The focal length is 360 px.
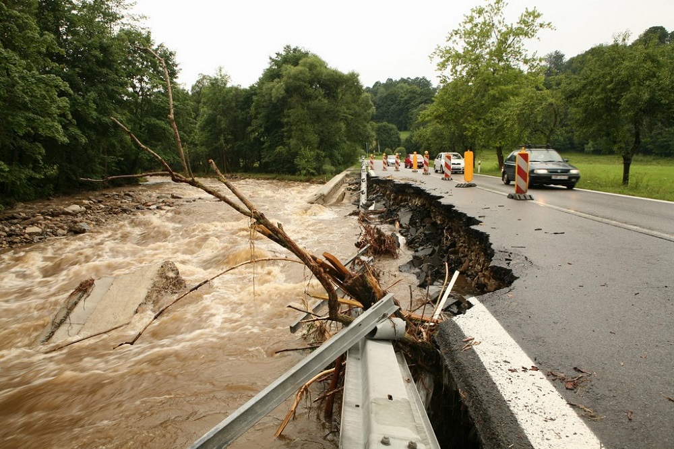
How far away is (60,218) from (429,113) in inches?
1017

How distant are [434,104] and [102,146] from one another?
24319 mm

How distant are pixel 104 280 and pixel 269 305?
3109 millimetres

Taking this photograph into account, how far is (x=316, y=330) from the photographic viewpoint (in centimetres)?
358

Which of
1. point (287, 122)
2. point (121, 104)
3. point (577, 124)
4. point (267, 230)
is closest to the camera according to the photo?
point (267, 230)

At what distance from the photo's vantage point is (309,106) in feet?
119

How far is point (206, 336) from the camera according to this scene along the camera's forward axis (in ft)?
15.1

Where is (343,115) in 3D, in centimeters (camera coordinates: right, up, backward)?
(66, 1125, -3753)

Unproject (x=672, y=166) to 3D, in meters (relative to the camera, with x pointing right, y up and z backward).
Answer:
(35.08, 6.02, -37.91)

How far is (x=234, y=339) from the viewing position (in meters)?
4.44

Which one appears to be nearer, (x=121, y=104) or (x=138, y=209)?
(x=138, y=209)

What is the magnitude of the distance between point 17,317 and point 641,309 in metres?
8.03

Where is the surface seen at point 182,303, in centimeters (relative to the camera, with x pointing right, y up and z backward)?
(-245, -125, -576)

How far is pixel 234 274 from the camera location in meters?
6.98

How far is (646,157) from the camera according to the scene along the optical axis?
54625mm

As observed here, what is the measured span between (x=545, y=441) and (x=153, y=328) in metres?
4.76

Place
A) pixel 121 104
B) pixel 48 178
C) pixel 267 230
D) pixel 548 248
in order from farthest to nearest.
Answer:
pixel 121 104
pixel 48 178
pixel 548 248
pixel 267 230

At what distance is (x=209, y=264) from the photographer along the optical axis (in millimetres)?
8273

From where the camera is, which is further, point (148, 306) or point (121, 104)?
point (121, 104)

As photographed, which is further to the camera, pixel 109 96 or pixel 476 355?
pixel 109 96

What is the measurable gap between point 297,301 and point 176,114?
2569 centimetres

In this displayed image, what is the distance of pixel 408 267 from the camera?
22.0ft

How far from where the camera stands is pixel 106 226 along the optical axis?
13.1 meters
